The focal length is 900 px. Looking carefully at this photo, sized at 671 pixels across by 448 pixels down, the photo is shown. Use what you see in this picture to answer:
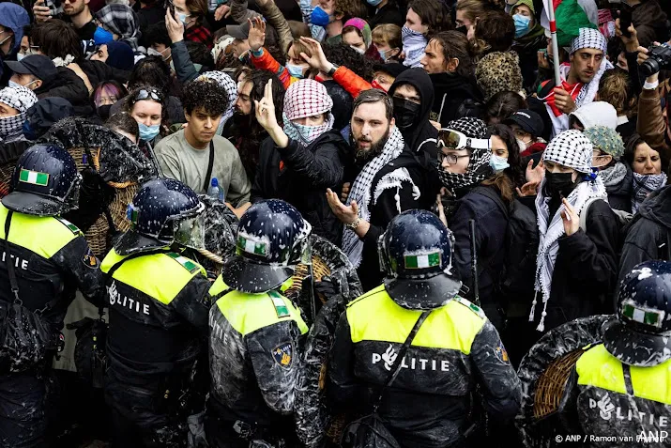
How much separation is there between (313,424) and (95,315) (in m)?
2.54

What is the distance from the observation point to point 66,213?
19.8 ft

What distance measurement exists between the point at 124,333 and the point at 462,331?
1.99m

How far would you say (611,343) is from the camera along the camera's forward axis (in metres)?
3.93

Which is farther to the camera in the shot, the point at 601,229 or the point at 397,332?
the point at 601,229

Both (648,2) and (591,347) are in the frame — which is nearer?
(591,347)

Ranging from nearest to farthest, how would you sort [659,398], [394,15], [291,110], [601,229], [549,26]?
[659,398] < [601,229] < [291,110] < [549,26] < [394,15]

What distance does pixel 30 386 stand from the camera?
215 inches

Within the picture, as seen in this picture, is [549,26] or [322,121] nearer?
[322,121]

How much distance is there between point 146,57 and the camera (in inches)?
328

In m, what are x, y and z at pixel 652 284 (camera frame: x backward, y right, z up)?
(-3.83, 1.35, -0.26)

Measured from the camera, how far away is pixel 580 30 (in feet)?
26.0

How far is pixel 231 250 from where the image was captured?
575 cm

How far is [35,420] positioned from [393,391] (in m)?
2.48

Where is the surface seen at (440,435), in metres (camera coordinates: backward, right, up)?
(-4.21, 0.49, -0.99)

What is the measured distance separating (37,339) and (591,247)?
3292 millimetres

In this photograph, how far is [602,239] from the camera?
537 cm

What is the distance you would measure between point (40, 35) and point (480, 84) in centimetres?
427

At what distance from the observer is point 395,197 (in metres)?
5.86

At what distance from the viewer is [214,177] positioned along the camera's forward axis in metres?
6.69

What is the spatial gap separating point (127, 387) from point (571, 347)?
7.98 ft

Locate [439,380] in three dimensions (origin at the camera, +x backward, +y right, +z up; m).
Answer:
(-4.10, 0.48, -0.72)

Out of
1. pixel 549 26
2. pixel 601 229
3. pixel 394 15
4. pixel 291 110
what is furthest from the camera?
pixel 394 15
